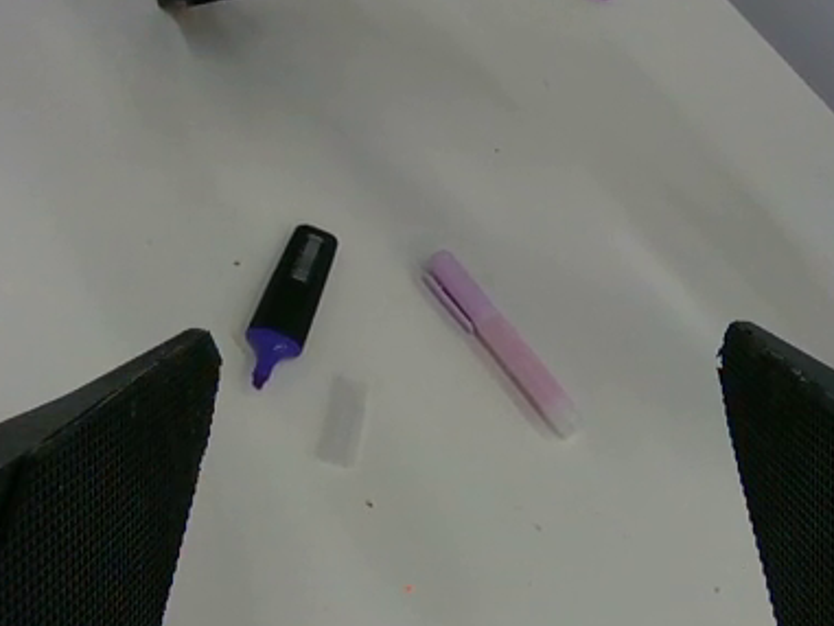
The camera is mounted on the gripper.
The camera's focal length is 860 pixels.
How far is the pink pen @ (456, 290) beyond where the jaws currently end, along the gripper axis?
=> 0.187 m
how far is the pink pen off the gripper centerline, left or right?
=> left by 0.006 m
